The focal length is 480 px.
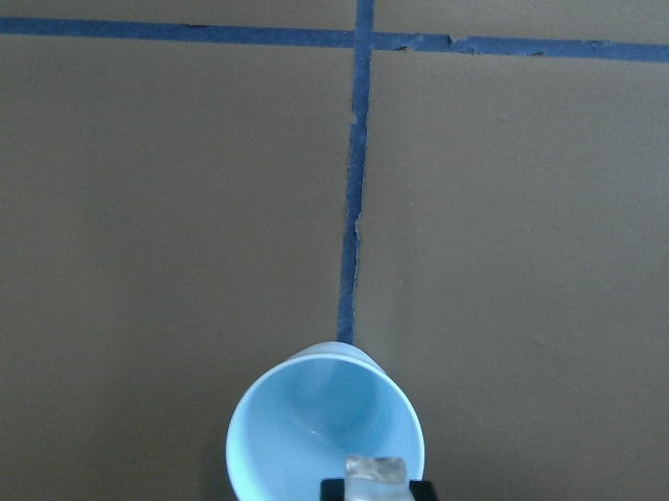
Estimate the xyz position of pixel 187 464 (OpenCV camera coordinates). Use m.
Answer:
(-0.084, 0.122, 0.272)

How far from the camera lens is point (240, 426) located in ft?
0.666

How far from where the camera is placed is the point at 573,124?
26.6 cm

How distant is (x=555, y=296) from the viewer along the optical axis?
26.7cm

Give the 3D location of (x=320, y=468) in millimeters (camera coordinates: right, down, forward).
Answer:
(-8, 110, 242)

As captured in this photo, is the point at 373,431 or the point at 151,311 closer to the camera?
the point at 373,431

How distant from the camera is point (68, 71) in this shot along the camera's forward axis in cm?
27.4

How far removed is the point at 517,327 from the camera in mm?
267

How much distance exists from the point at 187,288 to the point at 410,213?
0.132 meters

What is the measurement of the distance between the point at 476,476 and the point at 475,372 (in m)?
0.058

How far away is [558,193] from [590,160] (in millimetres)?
25

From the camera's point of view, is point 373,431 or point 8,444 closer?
point 373,431

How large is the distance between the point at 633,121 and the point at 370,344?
0.191 metres

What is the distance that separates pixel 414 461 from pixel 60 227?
227 millimetres

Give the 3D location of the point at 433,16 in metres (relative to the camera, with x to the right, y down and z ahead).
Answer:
(0.054, -0.130, 0.268)

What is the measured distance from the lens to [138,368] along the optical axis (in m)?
0.273

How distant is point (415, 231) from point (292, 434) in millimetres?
128

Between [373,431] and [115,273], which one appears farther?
[115,273]

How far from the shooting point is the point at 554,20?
0.266 m

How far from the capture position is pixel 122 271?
10.77 inches

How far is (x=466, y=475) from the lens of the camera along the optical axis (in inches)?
10.54
